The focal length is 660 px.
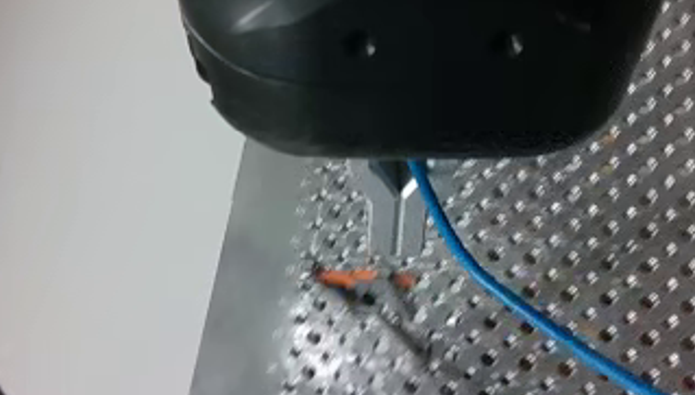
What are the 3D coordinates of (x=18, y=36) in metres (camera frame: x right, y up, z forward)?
(-0.270, 0.132, 0.544)

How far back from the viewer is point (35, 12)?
0.550m

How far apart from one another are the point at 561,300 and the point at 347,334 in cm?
12.0

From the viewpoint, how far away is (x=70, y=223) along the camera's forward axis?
0.460 meters

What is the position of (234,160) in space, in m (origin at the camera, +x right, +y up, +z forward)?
(-0.077, 0.025, 0.452)

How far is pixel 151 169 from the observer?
462 mm

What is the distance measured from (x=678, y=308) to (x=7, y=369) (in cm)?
40.3

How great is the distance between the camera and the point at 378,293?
1.268 ft

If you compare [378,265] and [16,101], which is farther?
[16,101]

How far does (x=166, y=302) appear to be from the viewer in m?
0.419

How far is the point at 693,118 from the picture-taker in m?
0.382

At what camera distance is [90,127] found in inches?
19.28

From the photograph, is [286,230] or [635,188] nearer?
[635,188]

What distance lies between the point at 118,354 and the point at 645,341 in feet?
1.004

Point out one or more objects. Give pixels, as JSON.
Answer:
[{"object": "thin blue cable", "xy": [574, 345]}]

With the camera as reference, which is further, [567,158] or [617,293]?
[567,158]

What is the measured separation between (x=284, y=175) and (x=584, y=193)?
0.185 metres

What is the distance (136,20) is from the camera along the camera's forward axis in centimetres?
52.0
